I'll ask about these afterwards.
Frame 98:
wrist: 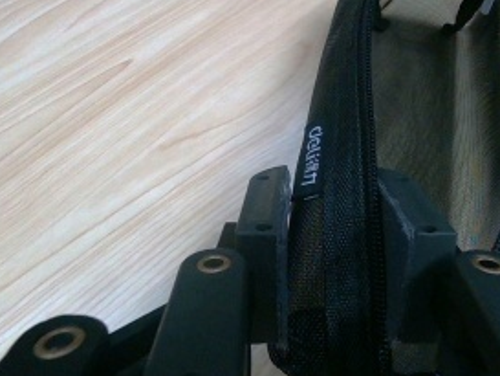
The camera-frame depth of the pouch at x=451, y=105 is 7.3in.
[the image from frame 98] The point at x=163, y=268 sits 6.3in from the camera.
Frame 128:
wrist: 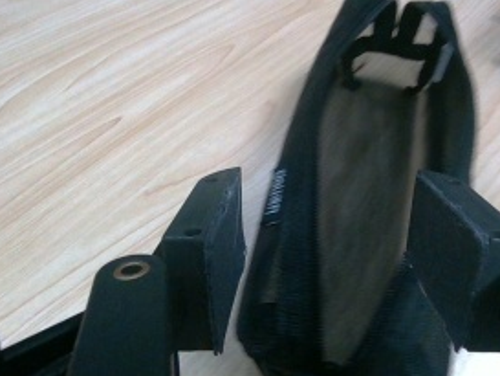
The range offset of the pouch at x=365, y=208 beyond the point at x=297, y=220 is 3.1in.
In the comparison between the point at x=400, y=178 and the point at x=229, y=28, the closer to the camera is the point at x=400, y=178.
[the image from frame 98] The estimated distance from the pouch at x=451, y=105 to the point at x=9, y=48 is 9.2in.
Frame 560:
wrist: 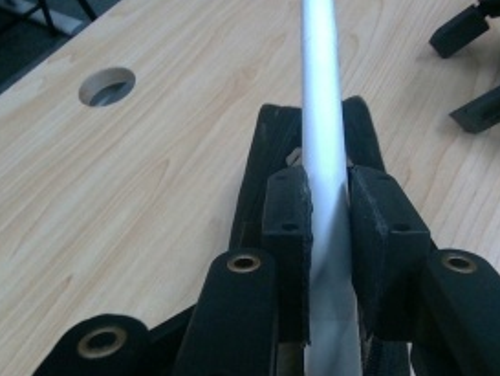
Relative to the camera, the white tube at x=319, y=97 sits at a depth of 5.0in.
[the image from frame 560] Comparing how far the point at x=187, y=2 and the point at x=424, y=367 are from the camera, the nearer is the point at x=424, y=367.
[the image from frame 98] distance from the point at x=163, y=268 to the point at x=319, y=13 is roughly 6.6in
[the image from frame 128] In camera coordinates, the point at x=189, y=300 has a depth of 3.0in.
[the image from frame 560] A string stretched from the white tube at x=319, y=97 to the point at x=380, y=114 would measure 7.0in.
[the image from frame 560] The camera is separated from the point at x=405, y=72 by 12.1in.
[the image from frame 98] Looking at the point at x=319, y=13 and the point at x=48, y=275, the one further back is the point at x=319, y=13.
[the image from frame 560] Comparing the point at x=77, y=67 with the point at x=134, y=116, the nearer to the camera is the point at x=134, y=116.
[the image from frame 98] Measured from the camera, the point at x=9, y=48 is 9.0in away.
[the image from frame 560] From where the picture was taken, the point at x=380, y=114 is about 11.2in away.
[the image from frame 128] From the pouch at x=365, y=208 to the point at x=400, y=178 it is 1.2in.
